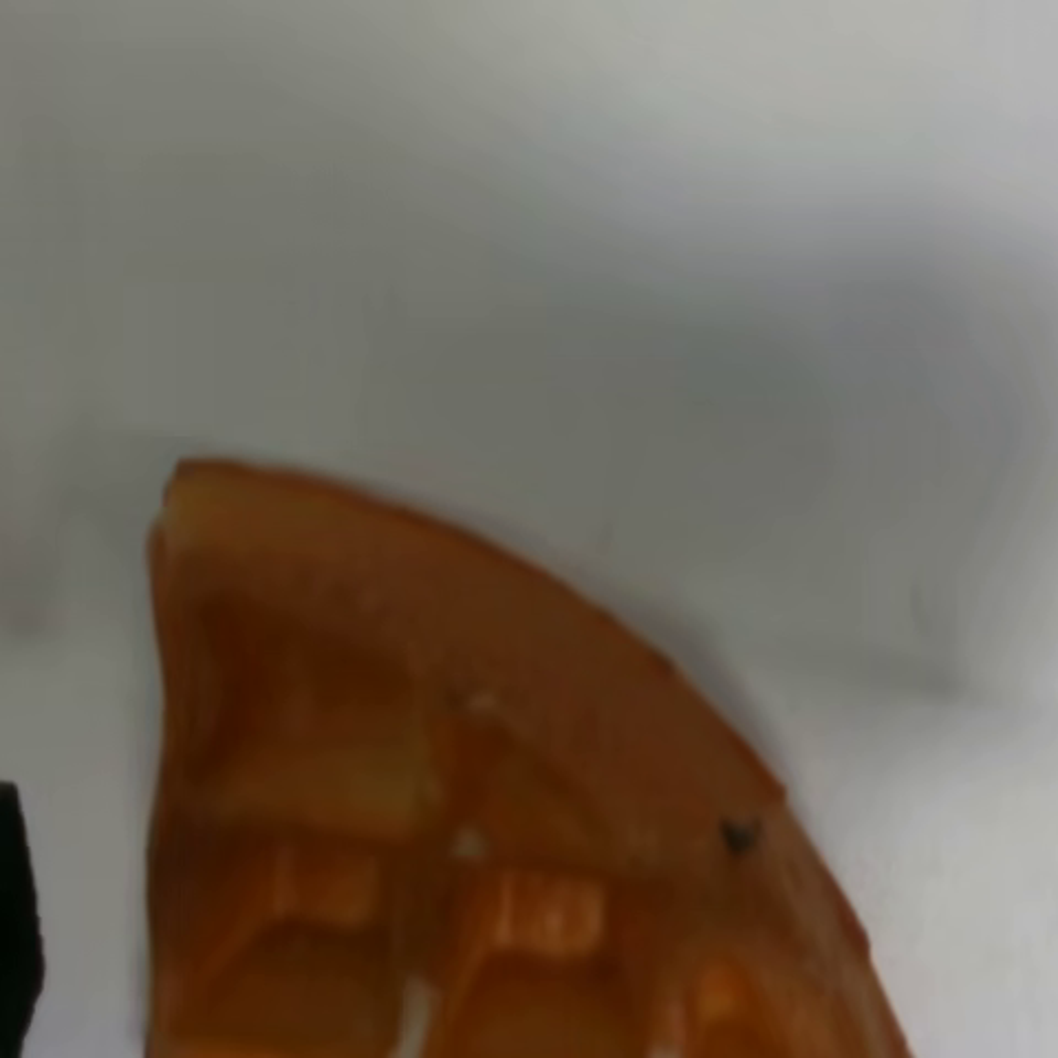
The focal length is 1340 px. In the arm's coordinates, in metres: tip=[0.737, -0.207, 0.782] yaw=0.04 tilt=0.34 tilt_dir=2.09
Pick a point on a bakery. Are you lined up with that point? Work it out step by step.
Bakery: pixel (483, 818)
Going straight down, the gripper lands at: (578, 864)
Offset right in the image ≈ -0.008 m
Offset up in the image ≈ 0.004 m
Image right, in the arm's axes = (cos(yaw), sin(yaw)) = (cos(0.04), sin(0.04)) = (0.999, 0.040)
Image up, in the arm's axes = (-sin(yaw), cos(yaw)) = (-0.040, 0.999)
Move = offset right × image right + offset up × image up = -0.008 × (0.999, 0.040) + 0.004 × (-0.040, 0.999) = (-0.008, 0.004) m
Goal = tip + move = (0.737, -0.207) + (-0.008, 0.004) = (0.729, -0.203) m
Distance to move = √((-0.008)² + 0.004²) = 0.009 m
Lined up (within 0.02 m)? 0.009 < 0.02, so yes
